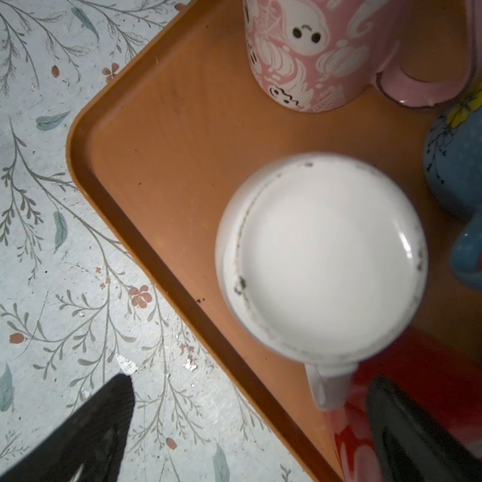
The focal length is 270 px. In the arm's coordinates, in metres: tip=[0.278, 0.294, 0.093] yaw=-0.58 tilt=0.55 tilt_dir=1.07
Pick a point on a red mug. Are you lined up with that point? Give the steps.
Red mug: pixel (443, 397)
Going straight down, the gripper lands at: (254, 327)
Offset right in the picture ≈ 0.072 m
Offset up in the picture ≈ -0.006 m
Picture right, in the arm's axes = (cos(yaw), sin(yaw)) = (cos(-0.58), sin(-0.58)) = (0.836, -0.548)
Picture up, in the arm's axes = (-sin(yaw), cos(yaw)) = (0.548, 0.836)
Move = offset right × picture right + offset up × picture up = 0.072 × (0.836, -0.548) + (-0.006) × (0.548, 0.836) = (0.057, -0.044) m
Target = tip + move = (0.278, 0.294) + (0.057, -0.044) = (0.335, 0.250) m
Length of the move = √(0.057² + (-0.044)²) = 0.072 m
Lined up (within 0.02 m)? 0.072 ≥ 0.02, so no
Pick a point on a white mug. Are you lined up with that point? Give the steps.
White mug: pixel (322, 259)
Going straight down, the gripper lands at: (254, 327)
Offset right in the picture ≈ 0.021 m
Offset up in the picture ≈ 0.043 m
Picture right, in the arm's axes = (cos(yaw), sin(yaw)) = (cos(-0.58), sin(-0.58)) = (0.836, -0.548)
Picture up, in the arm's axes = (-sin(yaw), cos(yaw)) = (0.548, 0.836)
Move = offset right × picture right + offset up × picture up = 0.021 × (0.836, -0.548) + 0.043 × (0.548, 0.836) = (0.041, 0.024) m
Target = tip + move = (0.278, 0.294) + (0.041, 0.024) = (0.319, 0.318) m
Length of the move = √(0.041² + 0.024²) = 0.048 m
Lined up (within 0.02 m)? 0.048 ≥ 0.02, so no
